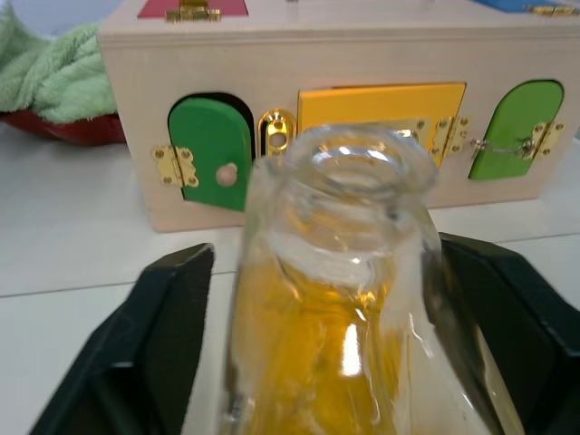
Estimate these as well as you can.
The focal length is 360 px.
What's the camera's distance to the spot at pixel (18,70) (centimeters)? 29 centimeters
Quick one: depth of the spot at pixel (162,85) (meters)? 0.19 meters
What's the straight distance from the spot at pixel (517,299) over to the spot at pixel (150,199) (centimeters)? 22 centimeters
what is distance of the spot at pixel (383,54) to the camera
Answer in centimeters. 20 centimeters
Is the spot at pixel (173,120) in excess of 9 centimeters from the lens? Yes
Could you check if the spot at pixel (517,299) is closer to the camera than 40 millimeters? No
